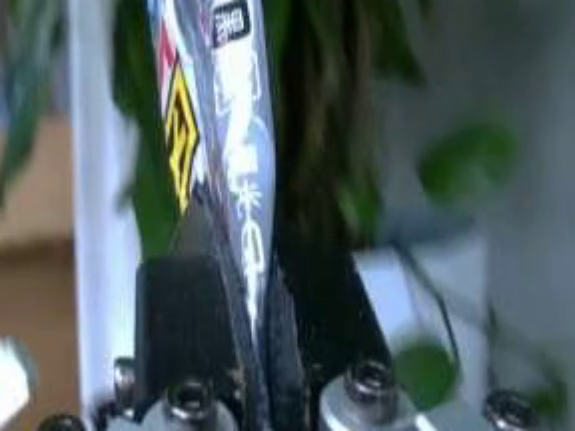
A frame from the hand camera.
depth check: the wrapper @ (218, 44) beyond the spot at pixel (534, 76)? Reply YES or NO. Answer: NO
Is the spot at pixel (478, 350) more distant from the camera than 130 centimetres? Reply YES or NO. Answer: NO
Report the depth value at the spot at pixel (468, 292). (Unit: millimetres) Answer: 647 millimetres
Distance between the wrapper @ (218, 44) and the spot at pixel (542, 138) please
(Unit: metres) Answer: 0.833 metres
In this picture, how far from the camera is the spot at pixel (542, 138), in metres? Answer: 0.889 metres
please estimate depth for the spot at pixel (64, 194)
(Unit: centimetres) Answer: 113.0 centimetres
